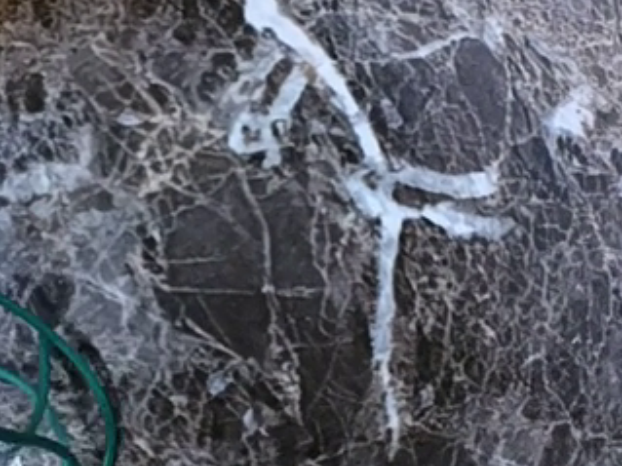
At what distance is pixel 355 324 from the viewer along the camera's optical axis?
0.406ft

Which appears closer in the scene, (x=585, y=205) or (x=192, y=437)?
(x=192, y=437)

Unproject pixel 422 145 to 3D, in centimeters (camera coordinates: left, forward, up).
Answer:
(-2.2, 13.0, 1.7)

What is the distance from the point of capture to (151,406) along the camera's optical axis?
0.115 m

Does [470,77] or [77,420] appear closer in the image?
[77,420]

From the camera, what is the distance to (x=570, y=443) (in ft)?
0.427

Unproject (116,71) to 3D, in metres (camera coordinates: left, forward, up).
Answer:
(0.036, 0.119, 0.031)

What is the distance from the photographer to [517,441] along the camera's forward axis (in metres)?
0.128

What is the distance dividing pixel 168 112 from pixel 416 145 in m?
0.048

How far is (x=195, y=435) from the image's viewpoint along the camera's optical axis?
0.380ft

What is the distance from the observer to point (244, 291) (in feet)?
0.394

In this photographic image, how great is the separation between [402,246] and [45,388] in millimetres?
71

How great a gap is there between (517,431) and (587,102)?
71 millimetres

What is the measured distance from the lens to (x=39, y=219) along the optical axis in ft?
0.374

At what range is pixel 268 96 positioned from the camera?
125mm

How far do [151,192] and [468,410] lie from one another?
74 mm

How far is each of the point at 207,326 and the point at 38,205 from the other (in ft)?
0.125

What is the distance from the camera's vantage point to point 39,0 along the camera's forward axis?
0.118 meters

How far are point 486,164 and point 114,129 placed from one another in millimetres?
73

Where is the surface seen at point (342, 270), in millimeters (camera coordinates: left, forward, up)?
(-6, 124, -7)
